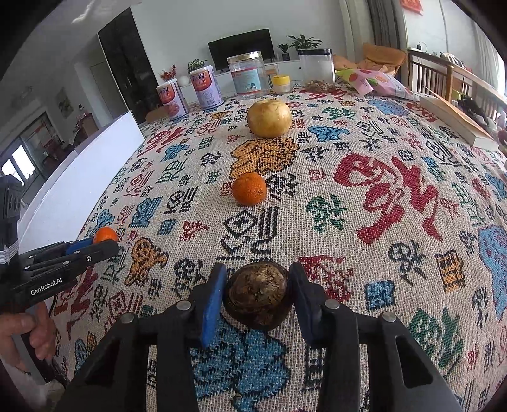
<question>Which vertical edge of the frame is the closest one to the patterned cloth seen at (380, 196), right or left?</question>
<answer>right</answer>
<question>If the dark brown round fruit seen at (258, 298) and the small orange seen at (249, 189) were lined up directly in front of the lens without changing how far each is from it, which would stay fully visible, the small orange seen at (249, 189) or the dark brown round fruit seen at (258, 298)?</question>
<answer>the dark brown round fruit</answer>
